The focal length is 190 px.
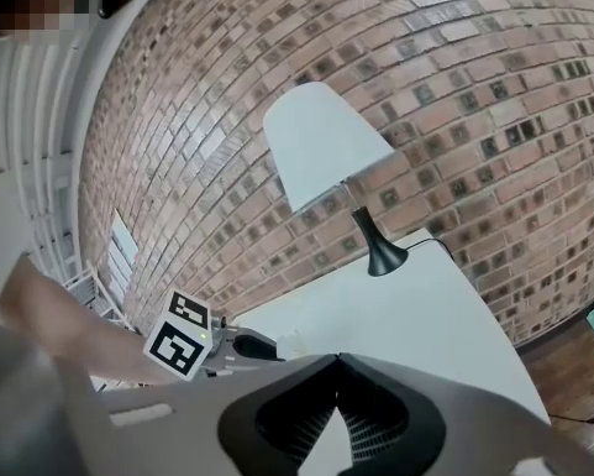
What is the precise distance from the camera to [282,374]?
2.92 inches

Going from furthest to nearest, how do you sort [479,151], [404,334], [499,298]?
[499,298], [479,151], [404,334]

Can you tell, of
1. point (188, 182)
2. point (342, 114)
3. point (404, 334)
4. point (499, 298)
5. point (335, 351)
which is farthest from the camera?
point (188, 182)

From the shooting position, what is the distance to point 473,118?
27.2cm

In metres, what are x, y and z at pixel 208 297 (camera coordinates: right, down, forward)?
(-0.417, 0.260, 0.819)

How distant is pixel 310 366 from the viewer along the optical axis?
0.081 meters

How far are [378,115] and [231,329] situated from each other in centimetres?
51.2

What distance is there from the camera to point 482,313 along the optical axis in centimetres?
12.3

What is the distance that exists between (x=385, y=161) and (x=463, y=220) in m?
0.245

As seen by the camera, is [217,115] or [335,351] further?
[217,115]

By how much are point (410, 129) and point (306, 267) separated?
0.461 meters

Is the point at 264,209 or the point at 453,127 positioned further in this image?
the point at 264,209

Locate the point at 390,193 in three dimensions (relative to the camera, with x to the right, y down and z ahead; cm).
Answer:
(22.0, -11.2, 40.7)

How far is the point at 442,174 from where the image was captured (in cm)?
34.3

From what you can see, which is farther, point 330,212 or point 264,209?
point 264,209

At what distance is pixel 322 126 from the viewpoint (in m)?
0.253

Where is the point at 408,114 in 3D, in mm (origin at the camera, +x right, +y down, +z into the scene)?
(231, -287, 337)

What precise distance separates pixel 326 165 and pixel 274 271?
436 millimetres

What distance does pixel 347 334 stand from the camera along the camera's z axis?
247 millimetres

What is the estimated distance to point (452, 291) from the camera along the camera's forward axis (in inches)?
7.01

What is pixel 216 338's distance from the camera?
0.223 meters

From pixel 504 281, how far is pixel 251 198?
31.47 inches

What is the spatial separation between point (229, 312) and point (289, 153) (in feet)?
2.442
